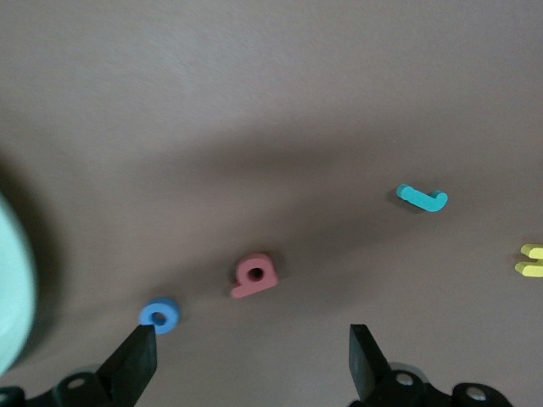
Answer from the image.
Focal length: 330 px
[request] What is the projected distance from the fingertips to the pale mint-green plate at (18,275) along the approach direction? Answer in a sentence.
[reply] The pale mint-green plate lies ahead of the gripper tips, along the gripper axis, by 28 millimeters.
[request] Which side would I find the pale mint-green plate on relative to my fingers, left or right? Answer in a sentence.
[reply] To grasp the pale mint-green plate, the jaws have to slide left.
